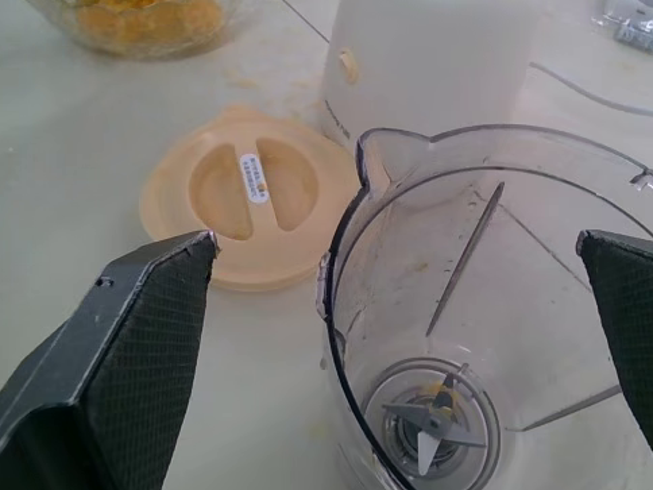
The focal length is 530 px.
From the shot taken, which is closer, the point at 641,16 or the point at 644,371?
the point at 644,371

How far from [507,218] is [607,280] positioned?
0.096 m

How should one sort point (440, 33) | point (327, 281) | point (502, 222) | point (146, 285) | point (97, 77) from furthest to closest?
point (97, 77) → point (440, 33) → point (502, 222) → point (327, 281) → point (146, 285)

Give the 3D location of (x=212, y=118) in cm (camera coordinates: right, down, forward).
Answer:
(-8.1, -9.2, 38.5)

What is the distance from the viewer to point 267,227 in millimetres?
317

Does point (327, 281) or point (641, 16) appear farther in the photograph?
point (641, 16)

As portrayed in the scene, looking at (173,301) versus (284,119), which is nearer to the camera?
(173,301)

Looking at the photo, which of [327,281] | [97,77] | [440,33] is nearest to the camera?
[327,281]

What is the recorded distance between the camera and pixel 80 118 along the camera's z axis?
0.373 m

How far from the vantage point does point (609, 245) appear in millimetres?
88

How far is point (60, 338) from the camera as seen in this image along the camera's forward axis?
0.065 metres

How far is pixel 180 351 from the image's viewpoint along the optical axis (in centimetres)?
8.4

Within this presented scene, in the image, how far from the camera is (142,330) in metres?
0.070

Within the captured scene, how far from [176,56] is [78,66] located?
0.070 metres

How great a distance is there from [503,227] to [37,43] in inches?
15.04

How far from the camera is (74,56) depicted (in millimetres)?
400

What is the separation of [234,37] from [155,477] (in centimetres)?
41.0

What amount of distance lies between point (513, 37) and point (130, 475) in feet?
0.945

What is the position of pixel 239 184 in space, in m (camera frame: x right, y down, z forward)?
(-0.054, -0.039, 0.338)

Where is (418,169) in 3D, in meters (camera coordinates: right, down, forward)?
(0.029, -0.023, 0.161)

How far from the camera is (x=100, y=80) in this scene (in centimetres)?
39.1

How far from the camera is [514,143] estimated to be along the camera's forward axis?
16.3 cm

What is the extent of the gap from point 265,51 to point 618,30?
34.6 cm
